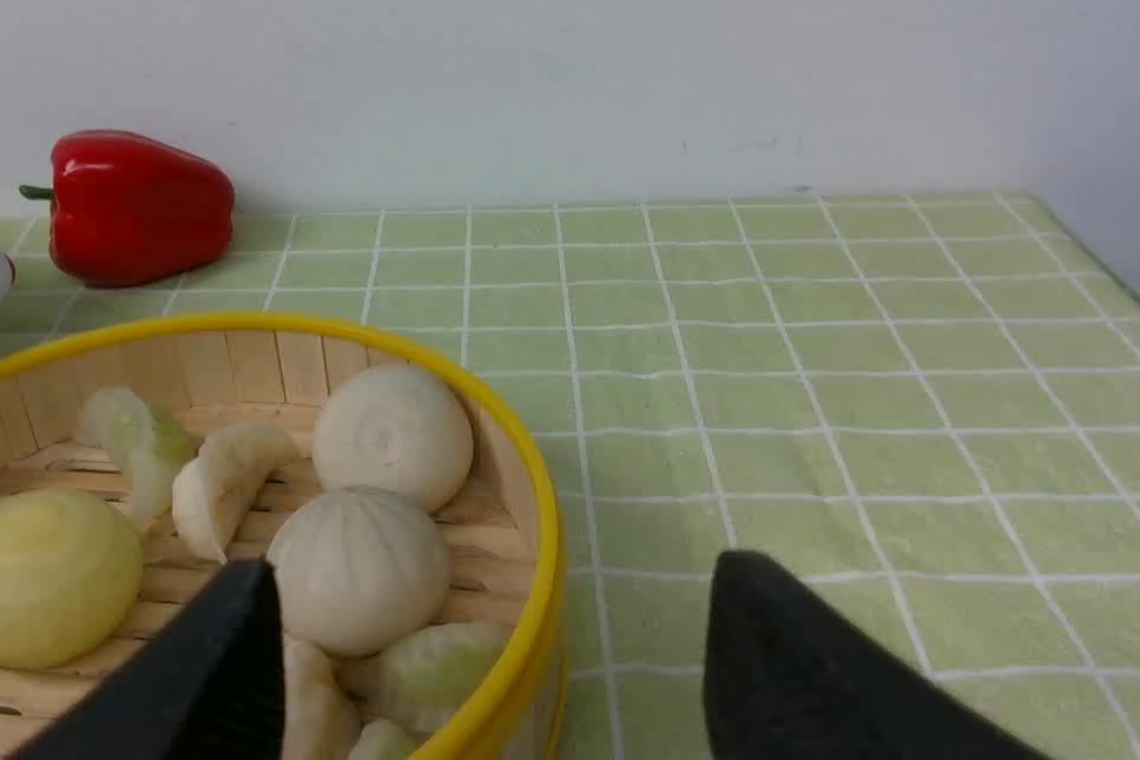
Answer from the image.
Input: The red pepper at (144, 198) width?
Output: 8.8 cm
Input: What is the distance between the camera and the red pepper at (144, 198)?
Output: 51.5 cm
